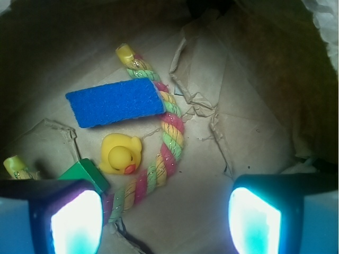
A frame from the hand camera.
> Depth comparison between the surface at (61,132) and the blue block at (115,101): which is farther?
the surface at (61,132)
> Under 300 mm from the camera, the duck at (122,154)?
yes
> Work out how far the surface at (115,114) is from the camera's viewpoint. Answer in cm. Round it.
12 cm
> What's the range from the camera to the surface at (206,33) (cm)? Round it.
15 cm
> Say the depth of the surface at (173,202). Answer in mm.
144 mm
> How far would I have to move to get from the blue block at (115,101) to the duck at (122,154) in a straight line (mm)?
37 mm
